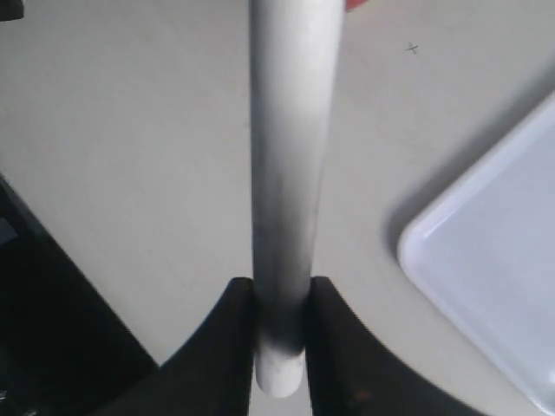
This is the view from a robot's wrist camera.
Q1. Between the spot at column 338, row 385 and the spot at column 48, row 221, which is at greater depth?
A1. The spot at column 48, row 221

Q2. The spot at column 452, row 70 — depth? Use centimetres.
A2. 32.9 cm

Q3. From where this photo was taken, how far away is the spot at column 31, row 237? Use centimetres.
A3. 36.6 cm

